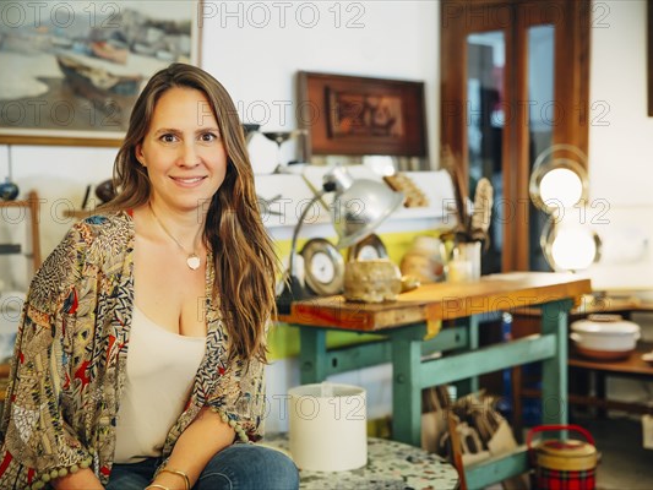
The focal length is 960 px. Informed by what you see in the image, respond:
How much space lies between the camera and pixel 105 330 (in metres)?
2.06

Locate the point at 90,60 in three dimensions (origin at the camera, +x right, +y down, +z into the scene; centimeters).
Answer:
(-81, -63, 327)

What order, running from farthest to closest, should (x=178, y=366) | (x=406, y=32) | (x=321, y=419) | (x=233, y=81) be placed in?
(x=406, y=32), (x=233, y=81), (x=321, y=419), (x=178, y=366)

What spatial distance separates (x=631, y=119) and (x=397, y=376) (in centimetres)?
231

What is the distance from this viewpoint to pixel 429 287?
143 inches

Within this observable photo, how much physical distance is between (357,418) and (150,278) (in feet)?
3.36

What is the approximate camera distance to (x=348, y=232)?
3155mm

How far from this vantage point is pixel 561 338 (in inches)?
161

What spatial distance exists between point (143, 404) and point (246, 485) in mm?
351

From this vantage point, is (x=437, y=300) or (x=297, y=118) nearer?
(x=437, y=300)

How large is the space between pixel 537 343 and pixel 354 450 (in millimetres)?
1285

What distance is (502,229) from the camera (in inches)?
198

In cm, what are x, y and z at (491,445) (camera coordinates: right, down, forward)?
(64, 77, 370)

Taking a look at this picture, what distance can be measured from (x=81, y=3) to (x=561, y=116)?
2.60 metres

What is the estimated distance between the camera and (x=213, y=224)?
2.35 m

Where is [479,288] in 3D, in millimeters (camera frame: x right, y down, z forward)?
(568, 161, 3564)

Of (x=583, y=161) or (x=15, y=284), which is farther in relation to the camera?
(x=583, y=161)

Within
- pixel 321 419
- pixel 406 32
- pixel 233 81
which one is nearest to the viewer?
pixel 321 419

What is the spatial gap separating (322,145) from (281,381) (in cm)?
101

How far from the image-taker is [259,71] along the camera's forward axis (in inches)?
146

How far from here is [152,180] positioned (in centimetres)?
224

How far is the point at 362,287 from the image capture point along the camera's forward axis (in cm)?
313

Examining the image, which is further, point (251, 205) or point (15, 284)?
point (15, 284)
